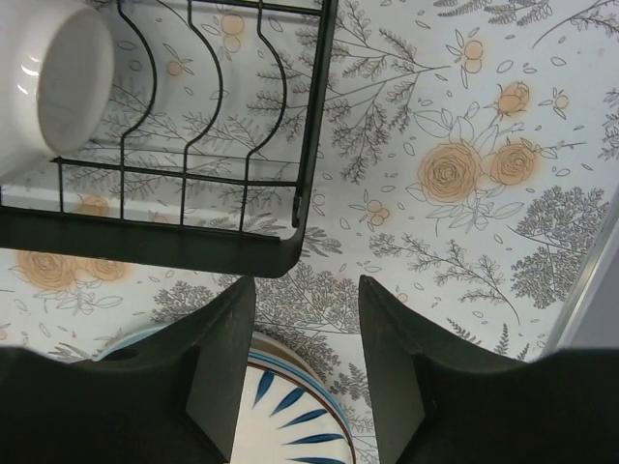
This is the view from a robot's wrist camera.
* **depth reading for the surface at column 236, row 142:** 24 cm
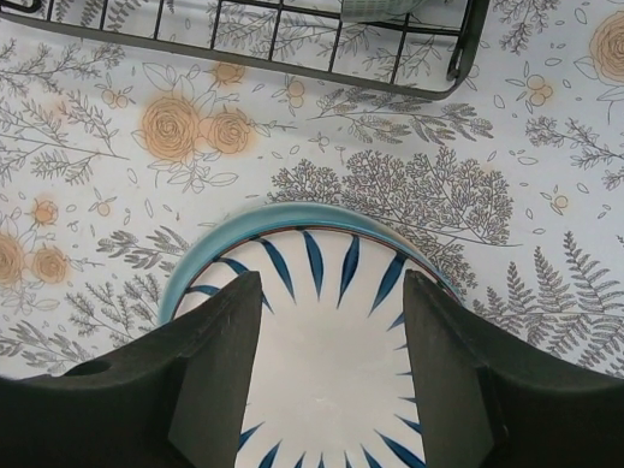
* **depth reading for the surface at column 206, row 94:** 31 cm
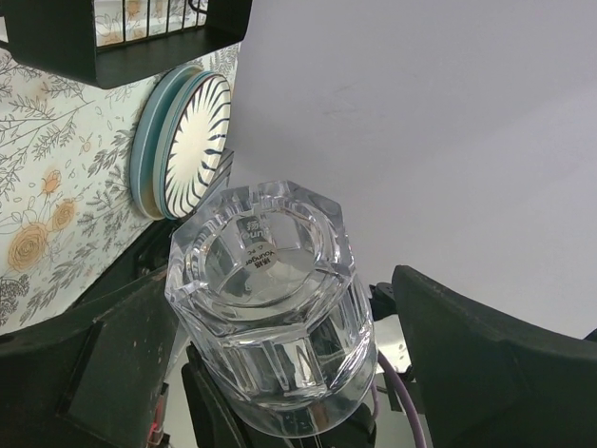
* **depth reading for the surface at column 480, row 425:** 8 cm
